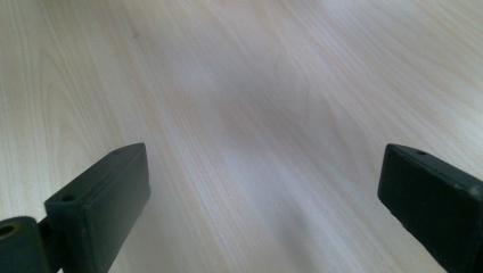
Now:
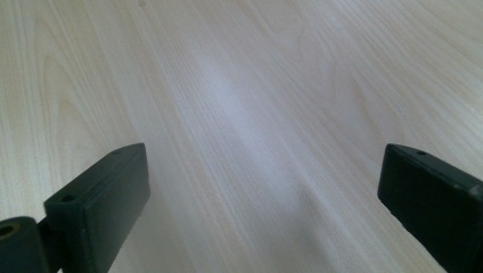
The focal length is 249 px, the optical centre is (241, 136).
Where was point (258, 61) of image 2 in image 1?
[239, 86]
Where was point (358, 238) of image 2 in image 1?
[327, 245]
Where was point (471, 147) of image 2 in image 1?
hidden
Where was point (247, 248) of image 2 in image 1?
[227, 256]
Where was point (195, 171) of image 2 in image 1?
[181, 186]
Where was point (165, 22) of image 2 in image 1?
[156, 51]
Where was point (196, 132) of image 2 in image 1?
[182, 151]
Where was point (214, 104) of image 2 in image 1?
[199, 125]
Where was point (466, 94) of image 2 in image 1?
[426, 112]
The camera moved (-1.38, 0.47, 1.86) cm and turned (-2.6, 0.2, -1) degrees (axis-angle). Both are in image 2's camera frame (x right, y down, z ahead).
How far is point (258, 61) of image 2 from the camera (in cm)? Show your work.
Match in image 1: (239, 86)
Lens distortion: small
Without the rotation = (239, 86) rotated by (2.6, -0.2, 1) degrees = (239, 74)
Parallax in x = 239 − 258 = -19 px
Pixels from centre = 239 − 241 = -2 px
Depth = (focal length × move right − pixels from centre × move ahead) / parallax = (249 × (-1.38) − (-2) × 1.86) / (-19) = (-343.62 − (-3.72)) / (-19) = -339.9 / (-19) = 17.9 cm
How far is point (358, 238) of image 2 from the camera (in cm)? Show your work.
Match in image 1: (327, 245)
Lens distortion: small
Without the rotation = (327, 245) rotated by (2.6, -0.2, 1) degrees = (323, 233)
Parallax in x = 323 − 358 = -35 px
Pixels from centre = 323 − 241 = 82 px
Depth = (focal length × move right − pixels from centre × move ahead) / parallax = (249 × (-1.38) − 82 × 1.86) / (-35) = (-343.62 − 152.52) / (-35) = -496.14 / (-35) = 14.2 cm
